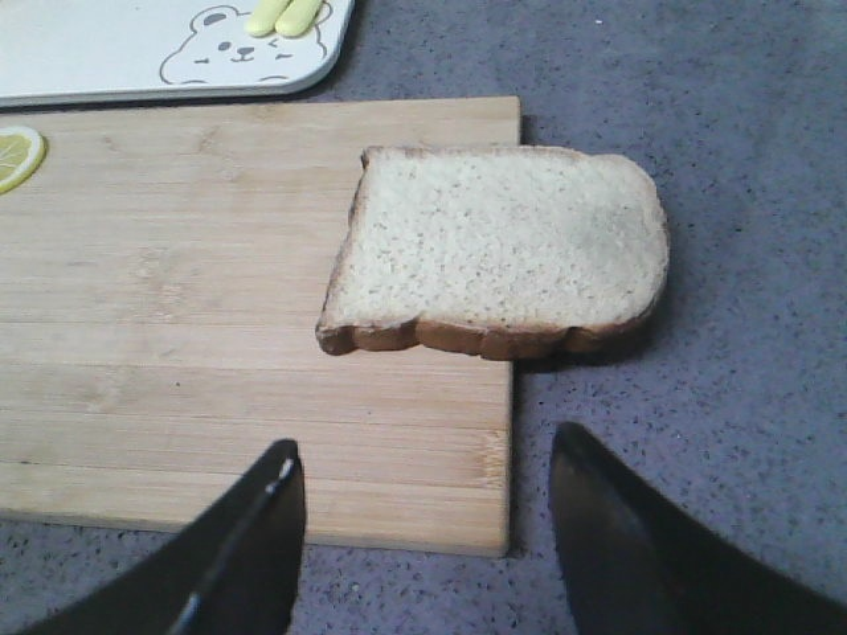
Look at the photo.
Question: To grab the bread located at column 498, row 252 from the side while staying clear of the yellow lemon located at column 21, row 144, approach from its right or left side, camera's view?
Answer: right

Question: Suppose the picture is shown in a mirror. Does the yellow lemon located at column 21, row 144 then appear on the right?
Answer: yes

